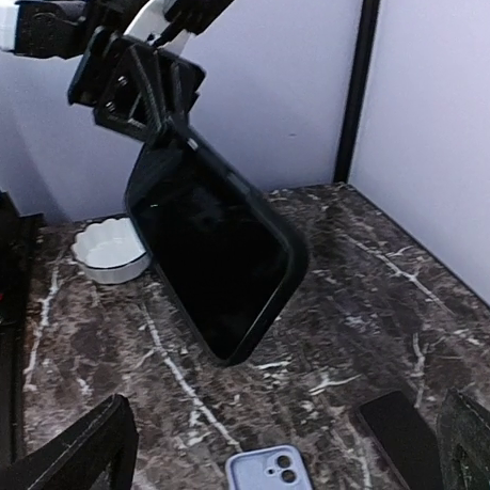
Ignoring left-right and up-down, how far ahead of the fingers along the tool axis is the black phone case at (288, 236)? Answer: Ignoring sideways offset, the black phone case at (288, 236) is ahead of the fingertips along the approach axis by 73 millimetres.
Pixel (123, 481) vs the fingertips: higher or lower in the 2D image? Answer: Pixel (123, 481) is lower in the 2D image.
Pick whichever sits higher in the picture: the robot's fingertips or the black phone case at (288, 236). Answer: The black phone case at (288, 236) is higher in the picture.
